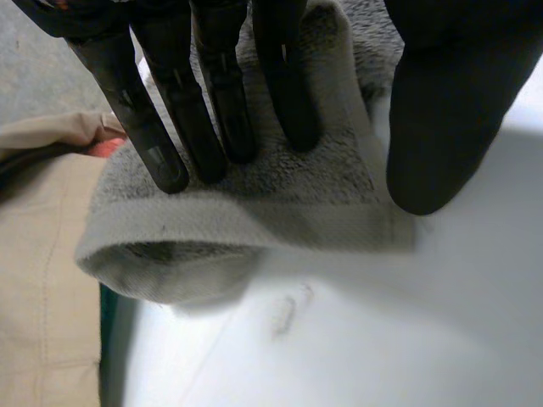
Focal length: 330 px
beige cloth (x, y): x=42, y=255
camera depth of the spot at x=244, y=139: 131 mm
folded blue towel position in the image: not visible
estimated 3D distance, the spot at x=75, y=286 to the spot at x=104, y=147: 142 mm
